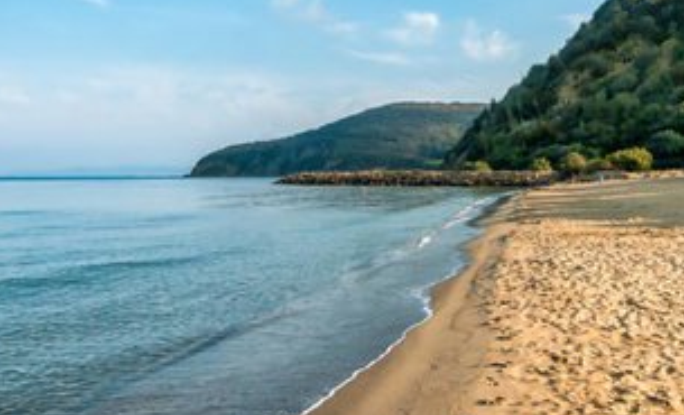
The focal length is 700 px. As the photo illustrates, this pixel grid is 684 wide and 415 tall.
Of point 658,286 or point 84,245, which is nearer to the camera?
point 658,286

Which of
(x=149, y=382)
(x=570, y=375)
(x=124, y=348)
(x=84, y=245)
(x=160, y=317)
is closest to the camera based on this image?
(x=570, y=375)

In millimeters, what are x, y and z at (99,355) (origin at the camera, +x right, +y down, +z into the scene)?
(-4794, 2880, 13801)

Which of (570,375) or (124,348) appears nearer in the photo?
(570,375)

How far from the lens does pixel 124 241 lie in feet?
127

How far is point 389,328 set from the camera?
1544 centimetres

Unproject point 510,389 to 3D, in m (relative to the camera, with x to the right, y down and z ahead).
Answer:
(2.15, 2.34, 9.70)

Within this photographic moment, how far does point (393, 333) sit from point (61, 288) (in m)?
12.1

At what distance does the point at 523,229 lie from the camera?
3303 cm

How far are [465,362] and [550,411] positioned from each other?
289cm

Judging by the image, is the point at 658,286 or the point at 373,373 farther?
the point at 658,286

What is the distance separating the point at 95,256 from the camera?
30.8 metres

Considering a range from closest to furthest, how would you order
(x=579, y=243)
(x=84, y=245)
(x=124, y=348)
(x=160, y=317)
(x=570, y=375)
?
(x=570, y=375)
(x=124, y=348)
(x=160, y=317)
(x=579, y=243)
(x=84, y=245)

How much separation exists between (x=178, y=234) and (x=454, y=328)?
30.7m

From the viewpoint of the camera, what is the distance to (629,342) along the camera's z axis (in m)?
11.5

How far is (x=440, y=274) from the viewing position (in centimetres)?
2275

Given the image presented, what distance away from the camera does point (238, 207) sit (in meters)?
72.4

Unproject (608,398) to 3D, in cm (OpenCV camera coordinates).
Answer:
(311, 221, 888)

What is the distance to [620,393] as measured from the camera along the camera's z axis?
9.00 m

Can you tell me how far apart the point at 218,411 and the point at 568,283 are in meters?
10.1

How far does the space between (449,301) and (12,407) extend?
10125mm

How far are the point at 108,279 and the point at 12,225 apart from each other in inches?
1312

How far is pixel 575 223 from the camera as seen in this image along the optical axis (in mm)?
34385
